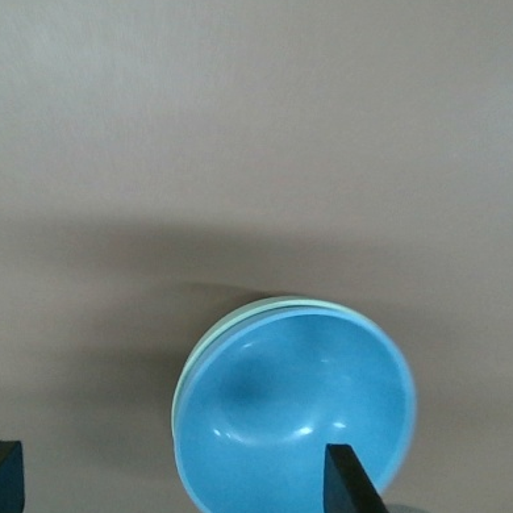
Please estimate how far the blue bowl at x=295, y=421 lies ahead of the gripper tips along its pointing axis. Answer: 0.168 m
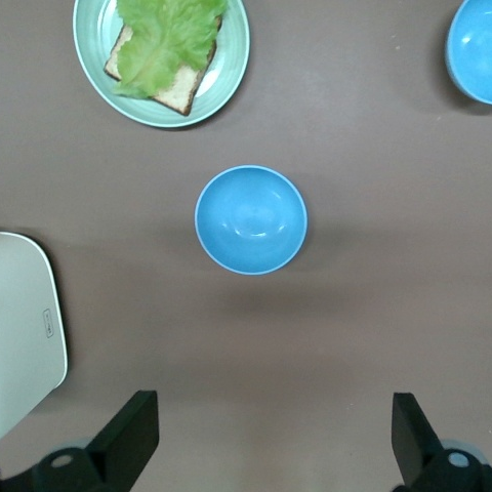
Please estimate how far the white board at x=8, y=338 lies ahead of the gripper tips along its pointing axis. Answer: 0.268 m
